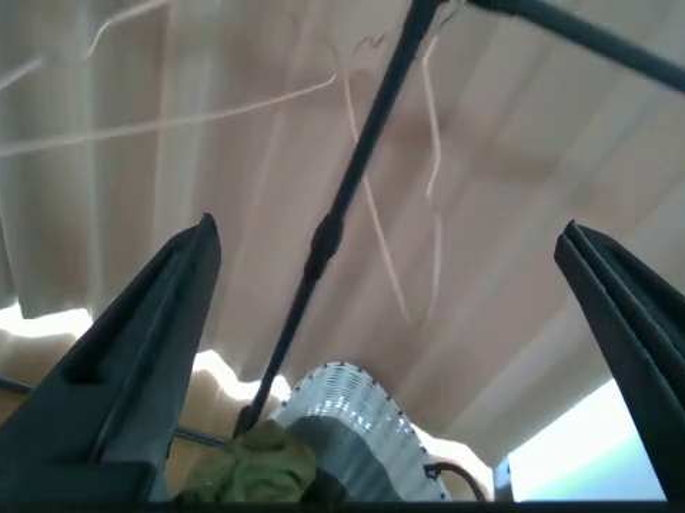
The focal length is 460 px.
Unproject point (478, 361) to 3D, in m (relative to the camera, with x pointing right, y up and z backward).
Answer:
(0.336, -0.257, -1.111)

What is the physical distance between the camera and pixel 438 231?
86.3cm

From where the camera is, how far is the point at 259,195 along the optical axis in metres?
0.86

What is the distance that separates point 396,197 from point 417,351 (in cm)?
45.2

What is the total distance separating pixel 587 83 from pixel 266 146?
0.51 metres

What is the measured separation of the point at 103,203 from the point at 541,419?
3.826 ft

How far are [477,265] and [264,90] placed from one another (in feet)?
1.69

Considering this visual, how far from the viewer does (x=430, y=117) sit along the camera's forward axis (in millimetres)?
713

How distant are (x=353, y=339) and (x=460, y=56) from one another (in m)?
0.69

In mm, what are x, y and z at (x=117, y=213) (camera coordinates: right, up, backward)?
(-449, 87, -933)

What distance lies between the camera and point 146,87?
0.74m

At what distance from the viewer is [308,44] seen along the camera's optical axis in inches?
25.91

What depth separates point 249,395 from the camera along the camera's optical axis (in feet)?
3.94

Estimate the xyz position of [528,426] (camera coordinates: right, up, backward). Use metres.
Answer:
(0.504, -0.461, -1.213)

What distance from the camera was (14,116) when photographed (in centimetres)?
80.8

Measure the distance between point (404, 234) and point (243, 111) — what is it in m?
0.36

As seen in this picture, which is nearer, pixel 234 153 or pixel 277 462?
pixel 277 462

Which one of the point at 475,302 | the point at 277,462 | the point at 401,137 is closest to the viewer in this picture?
the point at 277,462

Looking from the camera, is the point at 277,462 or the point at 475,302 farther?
the point at 475,302

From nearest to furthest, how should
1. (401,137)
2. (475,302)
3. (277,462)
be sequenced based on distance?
(277,462), (401,137), (475,302)

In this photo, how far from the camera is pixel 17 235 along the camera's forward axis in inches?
39.13

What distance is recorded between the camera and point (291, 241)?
91.5cm

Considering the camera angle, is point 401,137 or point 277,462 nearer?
point 277,462
